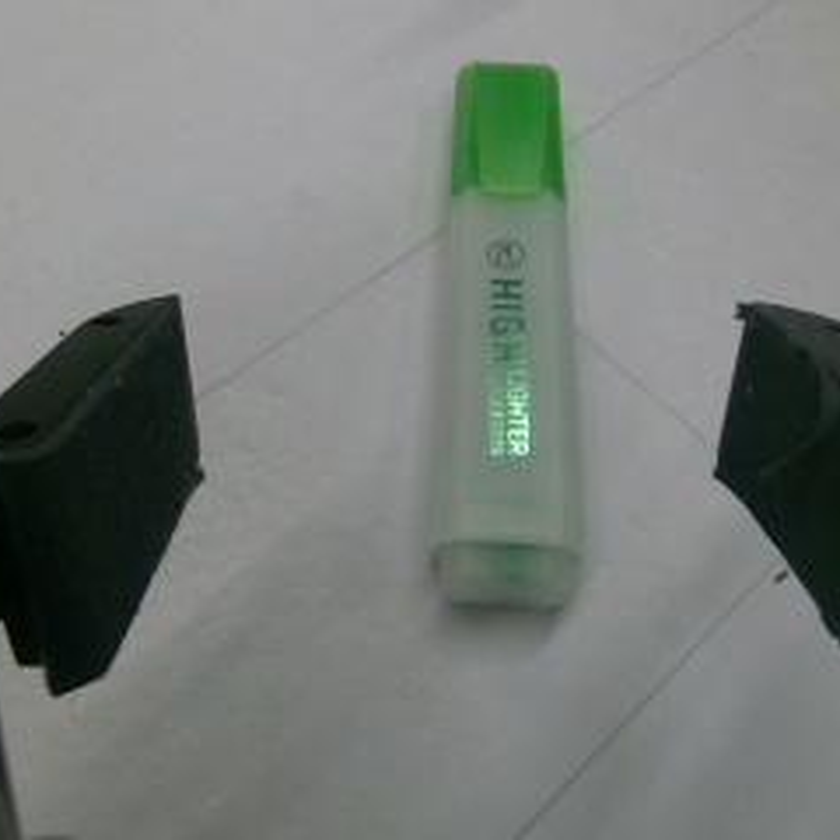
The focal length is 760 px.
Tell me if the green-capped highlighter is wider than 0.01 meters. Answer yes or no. yes
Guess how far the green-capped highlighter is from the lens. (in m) approx. 0.123 meters
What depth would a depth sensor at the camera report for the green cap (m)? approx. 0.160 meters
